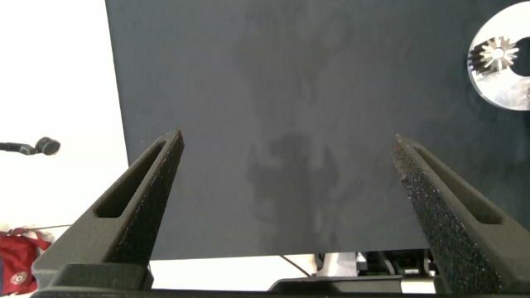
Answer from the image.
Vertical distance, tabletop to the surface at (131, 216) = 34 centimetres
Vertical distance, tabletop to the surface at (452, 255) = 32 centimetres
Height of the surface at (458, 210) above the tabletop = 32 centimetres
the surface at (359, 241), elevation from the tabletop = 0 centimetres
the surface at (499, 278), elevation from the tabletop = 34 centimetres
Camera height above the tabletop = 41 centimetres
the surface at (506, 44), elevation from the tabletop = 3 centimetres
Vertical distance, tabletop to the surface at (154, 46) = 0 centimetres
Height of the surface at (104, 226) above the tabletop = 34 centimetres
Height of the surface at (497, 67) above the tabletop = 2 centimetres
